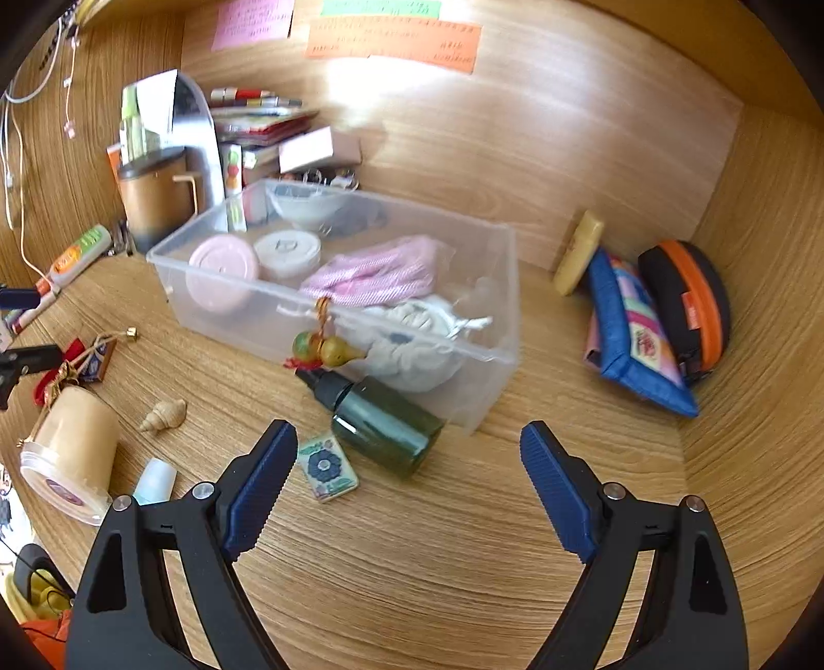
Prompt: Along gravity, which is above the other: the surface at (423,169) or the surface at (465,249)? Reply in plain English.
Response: It's the surface at (423,169).

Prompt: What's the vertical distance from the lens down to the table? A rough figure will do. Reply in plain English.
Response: The camera is at 0.18 m.

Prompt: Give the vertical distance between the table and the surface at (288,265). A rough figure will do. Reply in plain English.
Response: It's 0.03 m up.

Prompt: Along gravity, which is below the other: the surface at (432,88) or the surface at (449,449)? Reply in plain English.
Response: It's the surface at (449,449).

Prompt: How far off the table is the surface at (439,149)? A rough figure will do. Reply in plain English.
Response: Its height is 0.11 m.

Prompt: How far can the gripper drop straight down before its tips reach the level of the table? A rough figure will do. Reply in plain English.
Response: The tips are 0.07 m up.

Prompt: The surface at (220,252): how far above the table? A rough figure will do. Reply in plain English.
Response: Its height is 0.06 m.

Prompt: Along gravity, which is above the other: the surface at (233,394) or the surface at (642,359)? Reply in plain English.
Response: The surface at (642,359) is higher.

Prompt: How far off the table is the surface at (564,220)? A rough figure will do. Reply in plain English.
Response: Its height is 0.07 m.

